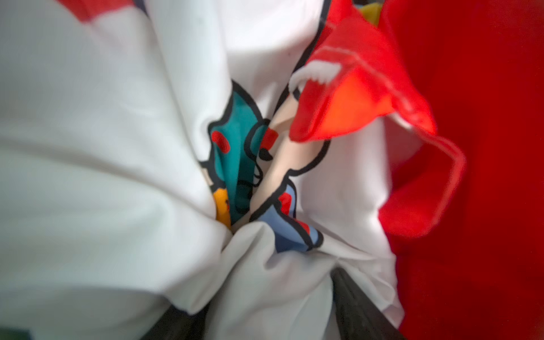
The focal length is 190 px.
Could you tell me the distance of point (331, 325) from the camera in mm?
86

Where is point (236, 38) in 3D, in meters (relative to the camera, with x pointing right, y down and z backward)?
(-0.014, -0.048, -0.074)

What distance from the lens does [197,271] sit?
2.87 inches

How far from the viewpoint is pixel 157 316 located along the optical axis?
0.069 meters

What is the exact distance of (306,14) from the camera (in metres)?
0.077

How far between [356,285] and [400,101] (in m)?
0.069

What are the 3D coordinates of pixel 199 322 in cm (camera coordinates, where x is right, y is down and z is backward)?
(-3.1, 6.1, -8.1)

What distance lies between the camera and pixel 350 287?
79 mm

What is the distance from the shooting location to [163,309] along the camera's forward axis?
0.235 ft

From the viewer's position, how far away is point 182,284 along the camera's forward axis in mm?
70

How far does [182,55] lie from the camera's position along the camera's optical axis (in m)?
0.064

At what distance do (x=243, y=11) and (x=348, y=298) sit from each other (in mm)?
111

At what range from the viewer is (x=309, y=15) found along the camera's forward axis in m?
0.077

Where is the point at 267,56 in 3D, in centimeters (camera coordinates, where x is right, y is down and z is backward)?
(-0.2, -4.4, -8.0)
